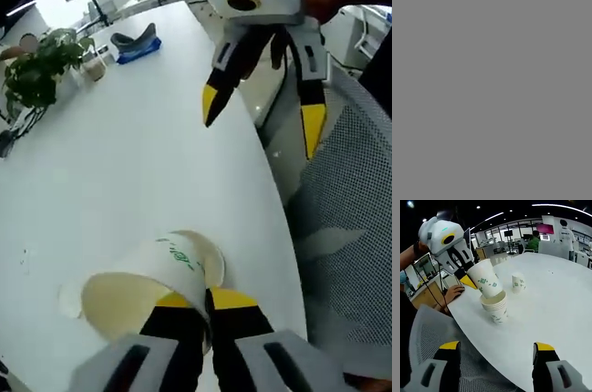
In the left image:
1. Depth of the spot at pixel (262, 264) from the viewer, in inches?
9.5 in
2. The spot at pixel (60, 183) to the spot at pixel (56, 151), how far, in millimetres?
137 mm
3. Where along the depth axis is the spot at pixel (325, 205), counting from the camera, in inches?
9.3 in
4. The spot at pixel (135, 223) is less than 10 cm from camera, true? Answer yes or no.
no
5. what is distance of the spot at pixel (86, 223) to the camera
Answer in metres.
0.326 m
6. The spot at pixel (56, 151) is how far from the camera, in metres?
0.442 m
